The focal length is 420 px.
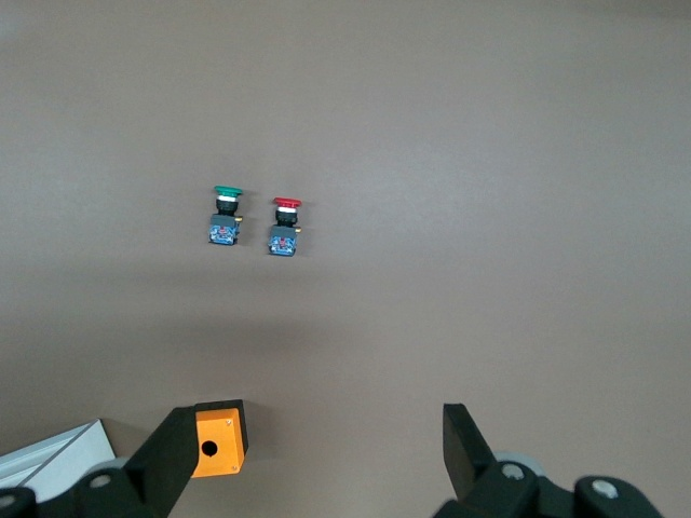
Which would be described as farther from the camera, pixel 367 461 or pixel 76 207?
pixel 367 461

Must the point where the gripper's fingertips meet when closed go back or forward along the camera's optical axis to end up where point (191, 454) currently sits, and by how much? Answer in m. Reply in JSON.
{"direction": "back", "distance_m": 0.019}

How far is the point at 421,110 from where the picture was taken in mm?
584

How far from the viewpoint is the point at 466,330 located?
0.616m

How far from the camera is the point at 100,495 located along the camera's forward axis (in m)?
0.098

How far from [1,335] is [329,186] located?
20.44 inches

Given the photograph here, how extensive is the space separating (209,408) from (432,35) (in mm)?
614

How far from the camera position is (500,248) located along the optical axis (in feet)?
1.989

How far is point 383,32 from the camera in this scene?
572 mm

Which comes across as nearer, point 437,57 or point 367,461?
point 437,57

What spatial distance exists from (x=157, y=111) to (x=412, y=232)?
0.395 m

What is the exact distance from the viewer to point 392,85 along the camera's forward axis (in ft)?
1.901

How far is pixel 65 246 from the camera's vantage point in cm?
58.8

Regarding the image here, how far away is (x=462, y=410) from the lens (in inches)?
5.43

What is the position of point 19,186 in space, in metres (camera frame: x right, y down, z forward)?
(-0.458, -0.104, 0.578)

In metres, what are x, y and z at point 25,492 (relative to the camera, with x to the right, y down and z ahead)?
(-0.077, 0.055, 0.099)

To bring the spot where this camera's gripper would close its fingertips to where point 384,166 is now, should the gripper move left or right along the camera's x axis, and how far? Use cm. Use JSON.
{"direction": "right", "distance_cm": 6.3}

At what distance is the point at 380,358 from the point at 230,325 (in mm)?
225

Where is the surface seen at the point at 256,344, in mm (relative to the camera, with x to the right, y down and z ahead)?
(-133, 123, 609)

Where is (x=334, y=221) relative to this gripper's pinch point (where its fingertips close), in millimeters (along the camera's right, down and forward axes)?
(-9, -115, 433)

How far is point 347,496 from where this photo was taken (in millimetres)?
636

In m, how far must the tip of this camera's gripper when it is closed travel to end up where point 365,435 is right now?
0.508

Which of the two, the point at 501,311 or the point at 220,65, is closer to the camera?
the point at 220,65

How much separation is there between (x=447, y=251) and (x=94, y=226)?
50.4 cm

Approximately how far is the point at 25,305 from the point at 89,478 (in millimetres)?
632
